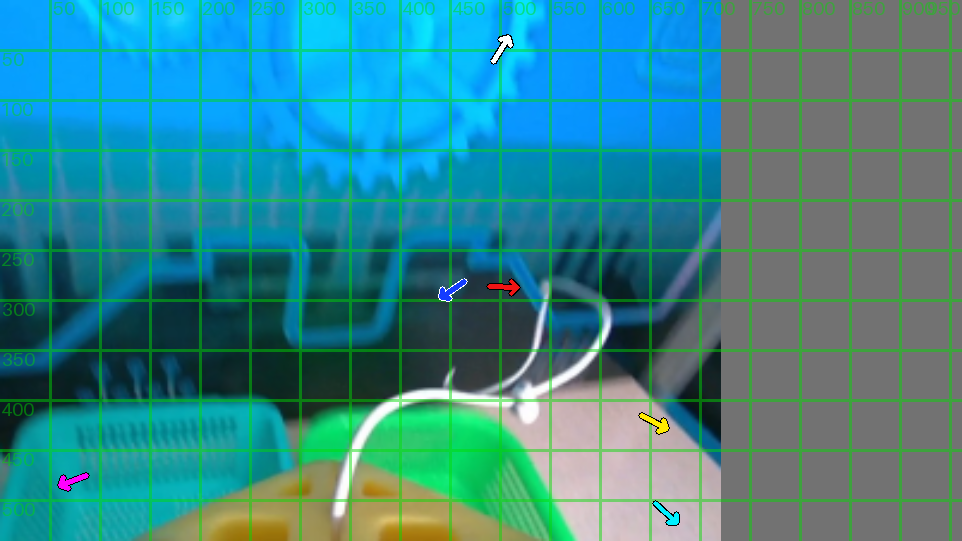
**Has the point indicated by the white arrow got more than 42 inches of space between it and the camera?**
No.

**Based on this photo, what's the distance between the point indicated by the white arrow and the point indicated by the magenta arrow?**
25 inches.

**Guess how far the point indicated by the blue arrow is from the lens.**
27 inches.

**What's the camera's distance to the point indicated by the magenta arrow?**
21 inches.

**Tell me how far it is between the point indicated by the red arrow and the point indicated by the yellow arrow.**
15 inches.

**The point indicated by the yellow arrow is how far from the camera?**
33 inches.

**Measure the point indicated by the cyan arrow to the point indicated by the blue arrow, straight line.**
17 inches.

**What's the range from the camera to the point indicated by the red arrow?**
28 inches.

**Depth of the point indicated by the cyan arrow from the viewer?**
28 inches.

